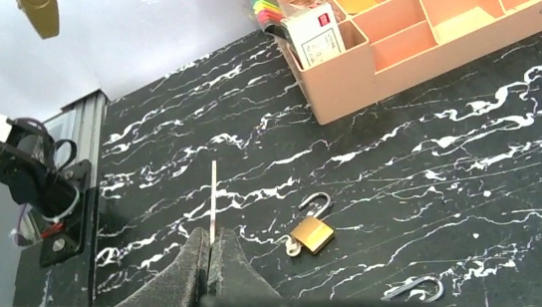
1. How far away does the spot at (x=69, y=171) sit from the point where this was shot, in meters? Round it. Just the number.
0.70
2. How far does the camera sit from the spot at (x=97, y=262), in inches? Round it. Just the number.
21
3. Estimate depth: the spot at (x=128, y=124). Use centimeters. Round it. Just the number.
74
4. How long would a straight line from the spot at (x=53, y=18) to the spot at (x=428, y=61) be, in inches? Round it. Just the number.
18
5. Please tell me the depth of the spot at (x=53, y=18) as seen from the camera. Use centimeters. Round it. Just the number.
22
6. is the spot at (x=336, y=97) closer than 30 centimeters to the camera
No
